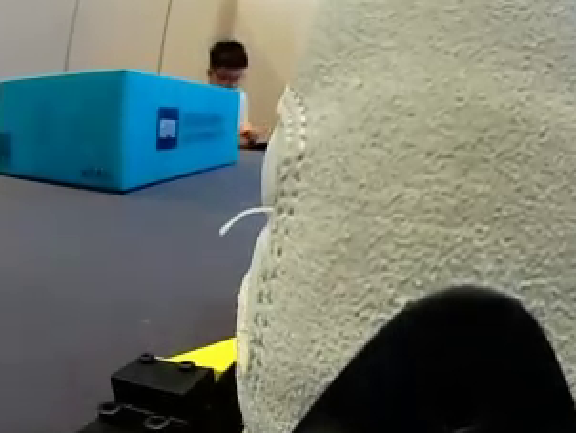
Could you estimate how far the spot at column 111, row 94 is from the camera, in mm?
431 millimetres, roughly.

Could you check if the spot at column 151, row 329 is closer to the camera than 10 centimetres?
no

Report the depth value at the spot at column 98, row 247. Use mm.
It's roughly 278 millimetres from the lens.

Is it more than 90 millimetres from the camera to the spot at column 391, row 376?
no

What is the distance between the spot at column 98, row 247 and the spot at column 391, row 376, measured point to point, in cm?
My estimate is 27.7 centimetres.

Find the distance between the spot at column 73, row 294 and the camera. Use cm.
Close to 20.1 centimetres.

